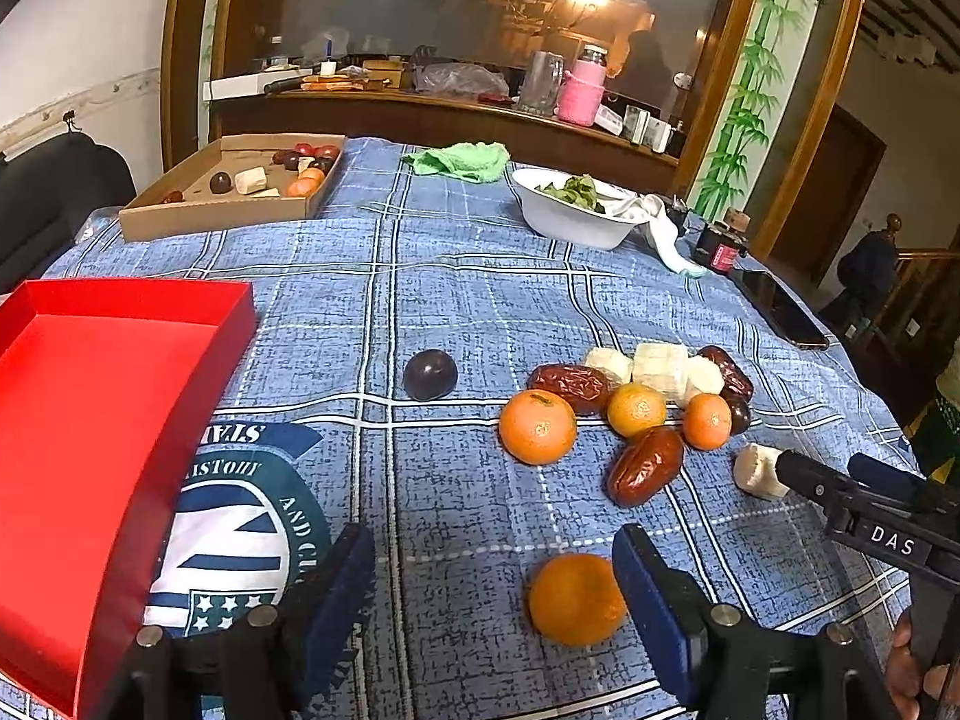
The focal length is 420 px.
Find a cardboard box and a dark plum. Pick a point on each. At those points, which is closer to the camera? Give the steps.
Cardboard box: pixel (220, 209), depth ≈ 27.8 cm
Dark plum: pixel (430, 373), depth ≈ 20.8 cm
Compare the depths: 20.8 < 27.8
Closer: dark plum
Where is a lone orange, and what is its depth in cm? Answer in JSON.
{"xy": [575, 598], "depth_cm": 13.4}
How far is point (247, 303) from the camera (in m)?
0.206
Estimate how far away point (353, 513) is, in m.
0.166
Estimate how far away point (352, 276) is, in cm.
28.3
